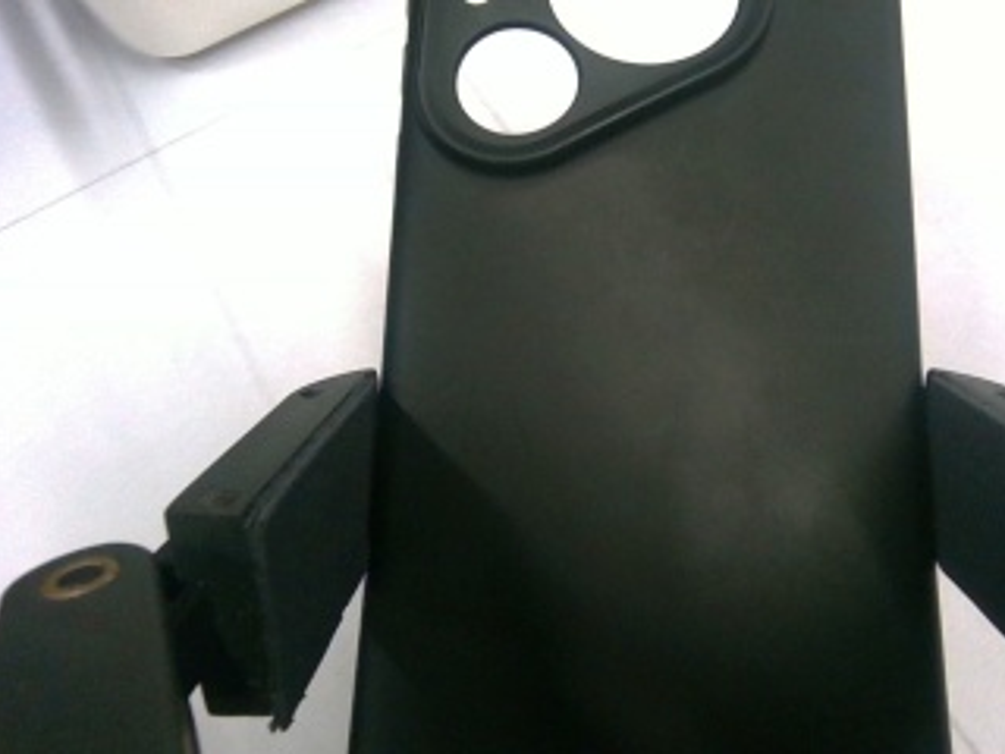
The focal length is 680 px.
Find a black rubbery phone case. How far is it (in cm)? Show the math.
Position in the image: (651, 585)
Edge pixels: (384, 375), (918, 375)
Span in pixels = 918 − 384 = 534 px
Real span ≈ 6.8 cm
Distance from the camera = focal length × real span / span in pixels = 680 × 6.8 / 534 = 8.7 cm
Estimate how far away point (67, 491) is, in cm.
16.8
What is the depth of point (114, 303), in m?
0.186
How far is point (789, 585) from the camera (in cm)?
7.9
